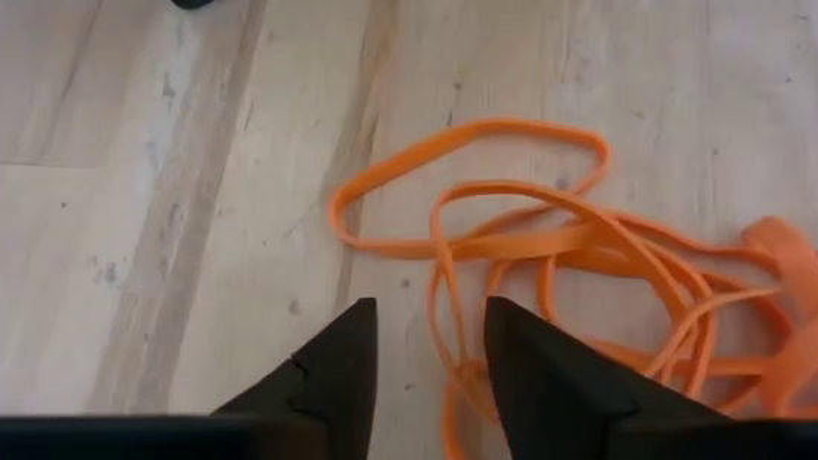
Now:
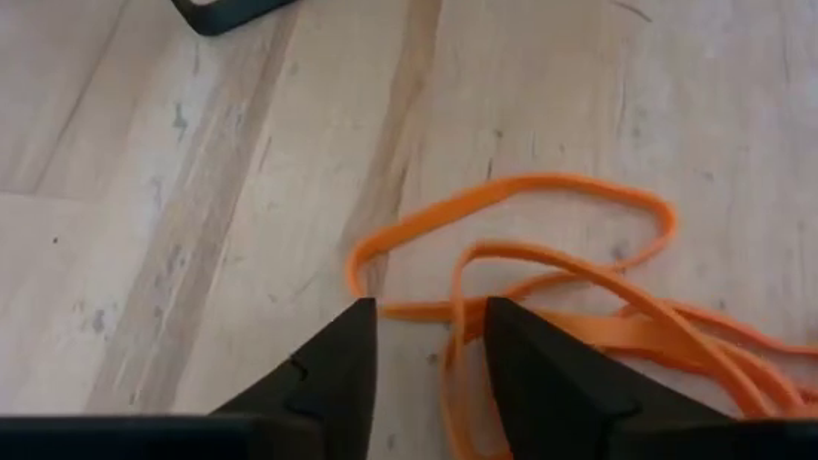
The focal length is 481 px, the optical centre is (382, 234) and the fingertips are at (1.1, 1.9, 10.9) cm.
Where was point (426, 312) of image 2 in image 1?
[404, 246]
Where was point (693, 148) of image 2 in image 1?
[627, 91]
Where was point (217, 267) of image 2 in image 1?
[213, 219]
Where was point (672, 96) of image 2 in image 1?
[610, 45]
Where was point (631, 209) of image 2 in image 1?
[573, 146]
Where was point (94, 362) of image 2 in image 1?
[110, 309]
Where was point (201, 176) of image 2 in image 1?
[192, 139]
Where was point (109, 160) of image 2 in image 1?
[106, 129]
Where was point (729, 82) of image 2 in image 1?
[659, 31]
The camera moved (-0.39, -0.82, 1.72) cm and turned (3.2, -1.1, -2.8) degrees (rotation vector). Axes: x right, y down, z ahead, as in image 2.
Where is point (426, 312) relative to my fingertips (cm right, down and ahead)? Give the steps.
Match in image 1: (404, 246)
Lens distortion: small
Without the rotation = (404, 246) rotated by (-3.2, 1.1, 2.8) degrees = (412, 274)
Disparity in y = 274 - 312 = -38 px
Pixels from centre = 274 - 234 = 40 px
Depth = (focal length * move down - pixels from centre * move ahead) / disparity = (481 * (-0.82) - 40 * 1.72) / (-38) = (-394.42 - 68.8) / (-38) = -463.22 / (-38) = 12.2 cm
Right of the camera = (x - centre x) * depth / focal length = (426 - 382) * 12.2 / 481 = 1.1 cm
Down from the camera = (y - centre y) * depth / focal length = (312 - 234) * 12.2 / 481 = 2.0 cm
From the fingertips = (right, down, depth) - fingertips = (1.1, 2.0, 12.2) - (1.1, 1.9, 10.9) = (0.0, 0.1, 1.3) cm
Between the fingers? maybe
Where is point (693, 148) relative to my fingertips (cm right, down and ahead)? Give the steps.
Match in image 1: (627, 91)
Lens distortion: small
Without the rotation = (627, 91) rotated by (-3.2, 1.1, 2.8) degrees = (641, 131)
Disparity in x = 641 - 693 = -52 px
Pixels from centre = 641 - 382 = 259 px
Depth = (focal length * move right - pixels from centre * move ahead) / disparity = (481 * (-0.39) - 259 * 1.72) / (-52) = (-187.59 - 445.48) / (-52) = -633.07 / (-52) = 12.2 cm
Right of the camera = (x - centre x) * depth / focal length = (693 - 382) * 12.2 / 481 = 7.9 cm
Down from the camera = (y - centre y) * depth / focal length = (148 - 234) * 12.2 / 481 = -2.2 cm
From the fingertips = (right, down, depth) - fingertips = (7.9, -2.2, 12.2) - (1.1, 1.9, 10.9) = (6.8, -4.1, 1.3) cm
Between the fingers? no
